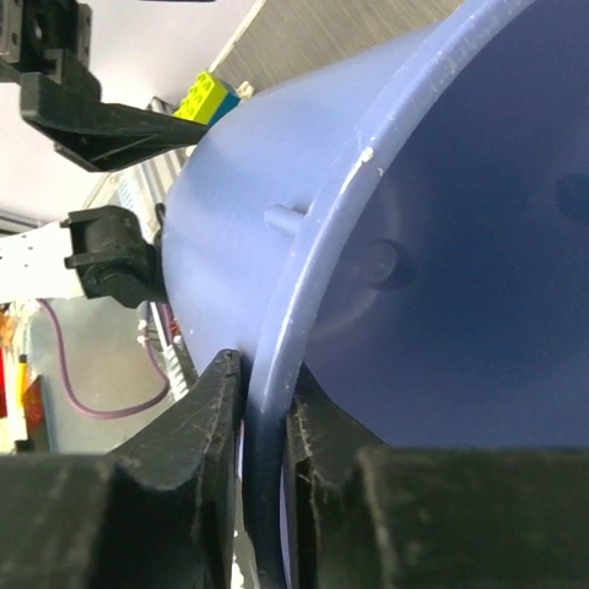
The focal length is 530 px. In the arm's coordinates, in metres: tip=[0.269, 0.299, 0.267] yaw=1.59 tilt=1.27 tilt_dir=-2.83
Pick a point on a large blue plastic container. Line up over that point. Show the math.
Large blue plastic container: at (504, 195)
Spot straight below the gripper: (416, 391)
Gap right in the picture ≈ 0.043 m
Gap up in the picture ≈ 0.073 m
Picture right, in the arm's axes = (cos(yaw), sin(yaw)) = (cos(1.59), sin(1.59)) = (-0.019, 1.000)
Picture up, in the arm's axes = (-sin(yaw), cos(yaw)) = (-1.000, -0.019)
Move = gap right · picture right + gap up · picture up = 0.043 · (-0.019, 1.000) + 0.073 · (-1.000, -0.019) = (-0.074, 0.042) m
Target = tip + move = (0.269, 0.299) + (-0.074, 0.042) = (0.195, 0.341) m
Length of the move = √((-0.074)² + 0.042²) = 0.085 m
Lined up to begin with (within 0.02 m)? 0.085 ≥ 0.02, so no
